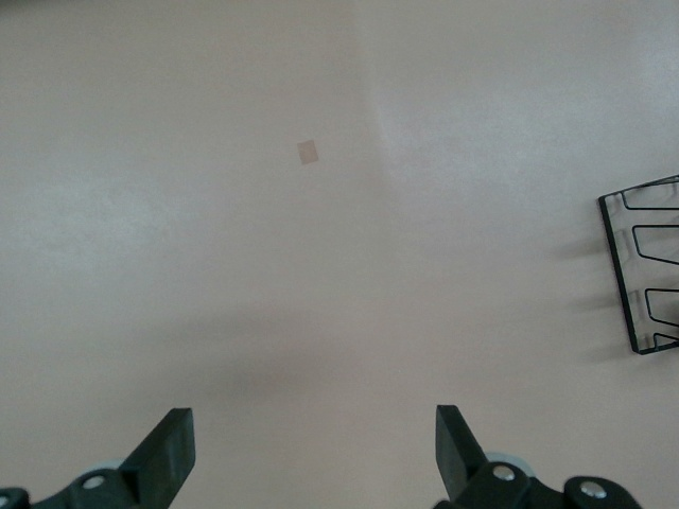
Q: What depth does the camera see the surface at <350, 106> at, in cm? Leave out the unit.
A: 55.2
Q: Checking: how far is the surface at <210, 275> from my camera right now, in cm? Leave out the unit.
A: 58.1
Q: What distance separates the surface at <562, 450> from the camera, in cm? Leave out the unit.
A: 57.8
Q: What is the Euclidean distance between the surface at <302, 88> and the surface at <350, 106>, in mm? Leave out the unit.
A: 69
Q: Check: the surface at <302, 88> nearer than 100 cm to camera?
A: yes
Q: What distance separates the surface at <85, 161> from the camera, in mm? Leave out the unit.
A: 575
